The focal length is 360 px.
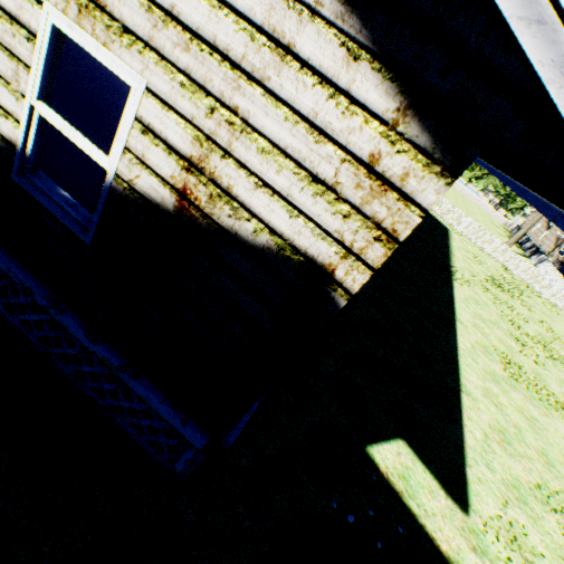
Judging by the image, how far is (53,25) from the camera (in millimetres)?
2654

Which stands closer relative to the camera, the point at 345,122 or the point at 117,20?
the point at 345,122

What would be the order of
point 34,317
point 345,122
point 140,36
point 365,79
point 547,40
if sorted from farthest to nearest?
1. point 34,317
2. point 140,36
3. point 345,122
4. point 365,79
5. point 547,40

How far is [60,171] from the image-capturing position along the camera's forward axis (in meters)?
5.42

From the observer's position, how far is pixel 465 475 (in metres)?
6.99

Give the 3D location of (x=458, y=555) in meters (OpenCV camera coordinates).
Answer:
(2.70, 4.14, 5.61)

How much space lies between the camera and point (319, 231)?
2410 mm

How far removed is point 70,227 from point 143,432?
101 inches

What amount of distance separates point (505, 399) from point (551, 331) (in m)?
11.8

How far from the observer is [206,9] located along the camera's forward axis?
2169 mm

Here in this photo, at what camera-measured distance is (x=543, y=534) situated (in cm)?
698

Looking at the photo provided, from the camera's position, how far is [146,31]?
2378mm

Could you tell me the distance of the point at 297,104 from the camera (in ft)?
7.09

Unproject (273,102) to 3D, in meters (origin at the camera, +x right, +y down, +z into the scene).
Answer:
(-0.06, -1.15, 2.21)

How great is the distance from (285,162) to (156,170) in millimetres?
1082

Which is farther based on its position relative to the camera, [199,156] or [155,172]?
[155,172]

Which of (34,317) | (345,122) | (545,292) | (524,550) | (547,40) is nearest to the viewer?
(547,40)

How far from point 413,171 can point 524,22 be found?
868mm

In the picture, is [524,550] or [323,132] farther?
[524,550]

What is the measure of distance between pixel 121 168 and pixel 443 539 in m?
6.79

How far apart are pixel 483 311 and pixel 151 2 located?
16191mm

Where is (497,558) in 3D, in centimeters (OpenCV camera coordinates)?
(351, 447, 597)

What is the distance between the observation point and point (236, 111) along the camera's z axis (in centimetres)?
233
